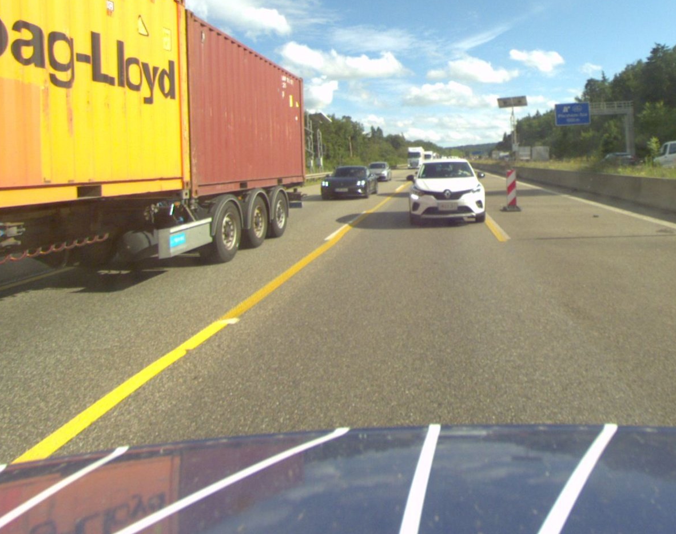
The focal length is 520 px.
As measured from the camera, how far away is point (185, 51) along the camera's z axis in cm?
717

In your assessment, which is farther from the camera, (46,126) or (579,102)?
(579,102)

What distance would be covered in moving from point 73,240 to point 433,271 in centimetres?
465

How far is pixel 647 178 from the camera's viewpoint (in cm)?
1452

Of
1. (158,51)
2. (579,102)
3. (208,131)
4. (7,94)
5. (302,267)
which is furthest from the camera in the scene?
(579,102)

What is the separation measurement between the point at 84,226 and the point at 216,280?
1892 millimetres

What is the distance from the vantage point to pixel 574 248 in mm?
8679

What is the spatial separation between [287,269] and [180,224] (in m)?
1.75

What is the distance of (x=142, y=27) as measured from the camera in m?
6.12

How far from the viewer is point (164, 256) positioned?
7.00 m

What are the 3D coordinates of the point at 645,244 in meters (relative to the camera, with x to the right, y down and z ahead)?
(5.49, -0.33, 8.54)

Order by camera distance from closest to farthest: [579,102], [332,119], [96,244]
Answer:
[96,244] → [332,119] → [579,102]

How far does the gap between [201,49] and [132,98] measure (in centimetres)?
202

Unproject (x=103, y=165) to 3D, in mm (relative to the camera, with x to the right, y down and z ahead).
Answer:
(-2310, -1072, 5748)

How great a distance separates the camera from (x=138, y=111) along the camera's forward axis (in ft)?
20.5

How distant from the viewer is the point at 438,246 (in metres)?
9.89

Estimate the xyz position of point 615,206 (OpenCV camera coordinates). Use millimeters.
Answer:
(8498, -1719, 14649)

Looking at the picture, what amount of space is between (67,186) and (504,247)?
6822mm

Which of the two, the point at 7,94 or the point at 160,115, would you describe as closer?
the point at 7,94

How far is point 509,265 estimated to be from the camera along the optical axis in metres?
7.82

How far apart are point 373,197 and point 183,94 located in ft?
54.1

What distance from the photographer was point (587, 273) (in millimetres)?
6914

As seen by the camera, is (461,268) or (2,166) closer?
(2,166)
